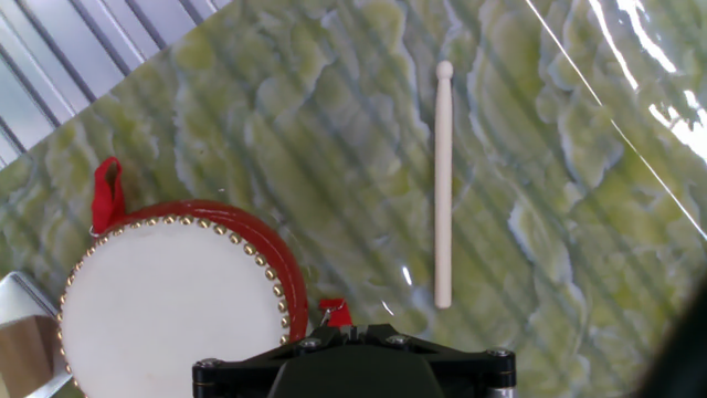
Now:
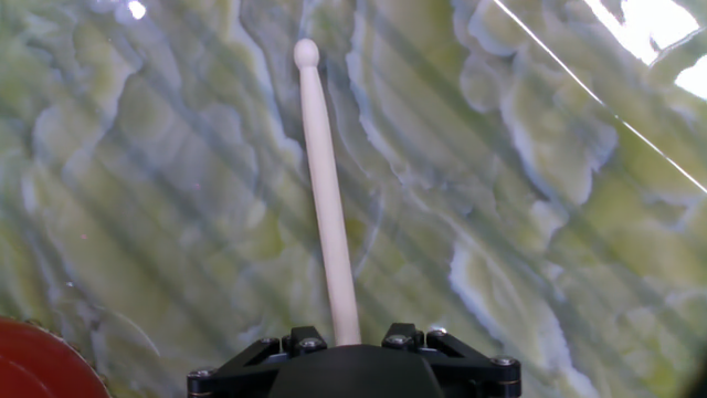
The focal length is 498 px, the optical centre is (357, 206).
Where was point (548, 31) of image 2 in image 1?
[594, 78]
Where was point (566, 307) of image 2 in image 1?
[574, 247]
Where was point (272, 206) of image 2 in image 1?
[405, 163]
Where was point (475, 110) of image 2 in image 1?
[542, 120]
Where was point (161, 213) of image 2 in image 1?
[335, 158]
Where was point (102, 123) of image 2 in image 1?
[303, 94]
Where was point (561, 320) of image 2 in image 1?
[570, 255]
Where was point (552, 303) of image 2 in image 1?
[567, 244]
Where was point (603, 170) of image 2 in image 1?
[611, 169]
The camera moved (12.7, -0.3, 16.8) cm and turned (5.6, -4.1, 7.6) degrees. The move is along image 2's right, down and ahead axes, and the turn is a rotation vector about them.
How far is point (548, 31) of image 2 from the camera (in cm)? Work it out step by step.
Match in image 1: (594, 78)
Lens distortion: small
Corrected for the turn = (594, 78) rotated by (-5.6, 4.1, -7.6) degrees = (617, 92)
Parallax in x = 617 - 548 = 69 px
Pixels from centre = 617 - 357 = 260 px
Depth = (focal length × move right - pixels from centre × move ahead) / parallax = (498 × 12.7 - 260 × 16.8) / 69 = (6324.6 - 4368) / 69 = 1956.6 / 69 = 28.4 cm
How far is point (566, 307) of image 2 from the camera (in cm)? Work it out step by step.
Match in image 1: (574, 247)
Lens distortion: small
Corrected for the turn = (574, 247) rotated by (-5.6, 4.1, -7.6) degrees = (627, 266)
Parallax in x = 627 - 566 = 61 px
Pixels from centre = 627 - 357 = 270 px
Depth = (focal length × move right - pixels from centre × move ahead) / parallax = (498 × 12.7 - 270 × 16.8) / 61 = (6324.6 - 4536) / 61 = 1788.6 / 61 = 29.3 cm
